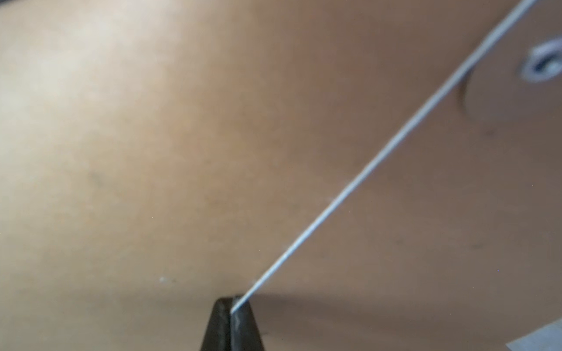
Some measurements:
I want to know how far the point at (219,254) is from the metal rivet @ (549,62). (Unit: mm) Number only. 79
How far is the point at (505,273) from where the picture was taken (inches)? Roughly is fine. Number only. 4
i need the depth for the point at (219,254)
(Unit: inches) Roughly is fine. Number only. 3
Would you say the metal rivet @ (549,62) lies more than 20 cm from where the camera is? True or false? false
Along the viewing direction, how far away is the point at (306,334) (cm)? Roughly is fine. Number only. 12
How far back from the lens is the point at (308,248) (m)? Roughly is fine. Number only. 0.09
